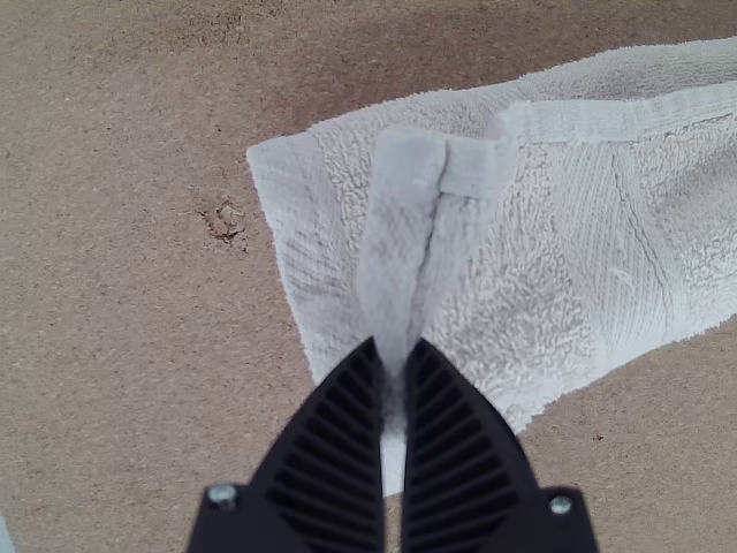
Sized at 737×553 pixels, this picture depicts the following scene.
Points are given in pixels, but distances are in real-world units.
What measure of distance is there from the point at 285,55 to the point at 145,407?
128mm

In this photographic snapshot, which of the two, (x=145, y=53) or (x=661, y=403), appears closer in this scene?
(x=145, y=53)

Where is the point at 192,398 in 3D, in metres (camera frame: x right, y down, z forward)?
(-0.067, 0.036, 0.197)

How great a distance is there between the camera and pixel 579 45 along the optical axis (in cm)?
21.6

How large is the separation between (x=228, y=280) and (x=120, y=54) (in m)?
0.10

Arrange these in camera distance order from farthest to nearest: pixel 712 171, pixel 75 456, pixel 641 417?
pixel 641 417 → pixel 75 456 → pixel 712 171

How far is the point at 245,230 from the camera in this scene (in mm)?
201

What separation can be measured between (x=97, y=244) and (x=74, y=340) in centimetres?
3.4

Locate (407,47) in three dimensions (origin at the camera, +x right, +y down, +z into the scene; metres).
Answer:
(0.003, -0.084, 0.209)

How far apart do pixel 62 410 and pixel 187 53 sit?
133mm

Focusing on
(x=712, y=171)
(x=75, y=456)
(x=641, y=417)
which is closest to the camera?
(x=712, y=171)

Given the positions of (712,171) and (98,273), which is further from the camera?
(98,273)

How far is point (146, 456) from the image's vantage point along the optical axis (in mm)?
194

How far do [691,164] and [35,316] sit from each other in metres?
0.22

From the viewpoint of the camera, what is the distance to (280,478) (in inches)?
3.45

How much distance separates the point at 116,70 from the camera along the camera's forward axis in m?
0.20

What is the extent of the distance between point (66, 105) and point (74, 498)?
0.14 meters

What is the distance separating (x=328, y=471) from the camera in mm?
91

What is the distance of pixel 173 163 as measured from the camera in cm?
19.8

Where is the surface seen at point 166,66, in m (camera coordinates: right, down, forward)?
(-0.081, -0.078, 0.198)

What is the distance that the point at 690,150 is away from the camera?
0.508 feet

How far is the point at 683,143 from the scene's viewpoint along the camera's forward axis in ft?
0.51
